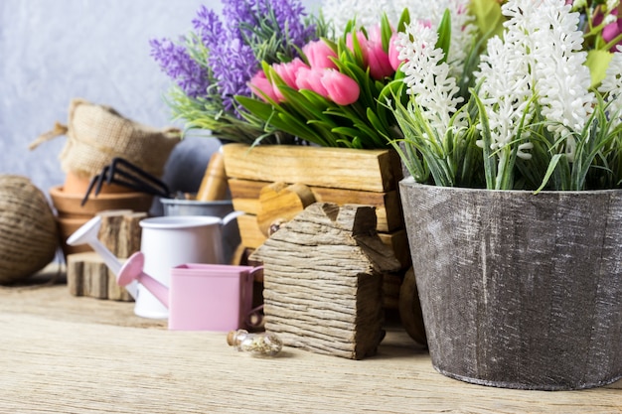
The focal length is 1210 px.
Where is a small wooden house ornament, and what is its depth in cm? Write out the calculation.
Pixel: (327, 280)
Edge pixels: (327, 203), (327, 353)
Size in pixels = 353 - 203 = 150 px
Physical size ≈ 8.2 cm
Distance = focal length · physical size / size in pixels = 1210 · 8.2 / 150 = 66.1 cm
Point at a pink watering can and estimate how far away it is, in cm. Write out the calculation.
Pixel: (200, 294)
Edge pixels: (117, 276), (259, 308)
Size in pixels = √((259 - 117)² + (308 - 276)²) = 146 px
Physical size ≈ 8.5 cm
Distance = focal length · physical size / size in pixels = 1210 · 8.5 / 146 = 70.4 cm
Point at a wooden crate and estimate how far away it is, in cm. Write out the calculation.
Pixel: (322, 182)
Edge pixels: (227, 172), (397, 196)
Size in pixels = √((397 - 227)² + (196 - 172)²) = 172 px
Physical size ≈ 10.0 cm
Distance = focal length · physical size / size in pixels = 1210 · 10.0 / 172 = 70.3 cm
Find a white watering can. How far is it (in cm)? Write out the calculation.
Pixel: (162, 251)
Edge pixels: (69, 243), (241, 213)
Size in pixels = √((241 - 69)² + (243 - 213)²) = 175 px
Physical size ≈ 10.9 cm
Distance = focal length · physical size / size in pixels = 1210 · 10.9 / 175 = 75.4 cm
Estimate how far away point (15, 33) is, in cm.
103.0
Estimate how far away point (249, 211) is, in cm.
75.2
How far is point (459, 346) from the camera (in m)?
0.606
